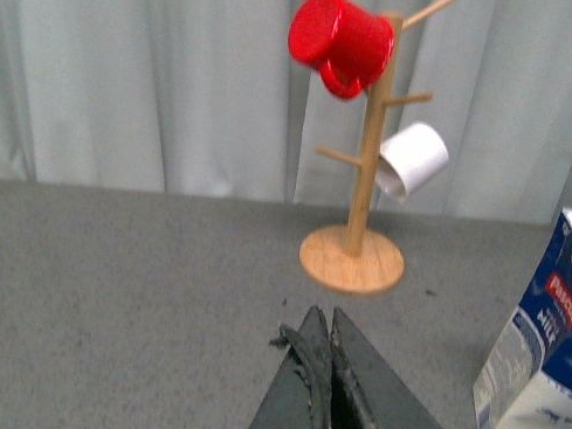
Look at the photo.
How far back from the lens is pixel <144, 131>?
26.5 in.

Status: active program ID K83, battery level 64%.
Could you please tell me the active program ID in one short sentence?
The active program ID is K83.

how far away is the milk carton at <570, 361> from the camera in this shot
Close to 11.9 in.

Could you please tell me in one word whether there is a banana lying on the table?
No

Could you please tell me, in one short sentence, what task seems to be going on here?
The gripper seems to be handling mugs around a wooden mug stand.

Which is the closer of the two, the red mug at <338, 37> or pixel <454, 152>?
It's the red mug at <338, 37>.

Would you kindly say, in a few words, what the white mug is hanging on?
A wooden stand's peg

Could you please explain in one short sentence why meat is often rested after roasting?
Resting lets the juices settle back through the meat so it stays moist when sliced.

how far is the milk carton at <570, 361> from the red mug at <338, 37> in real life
Best guess: 11.7 in.

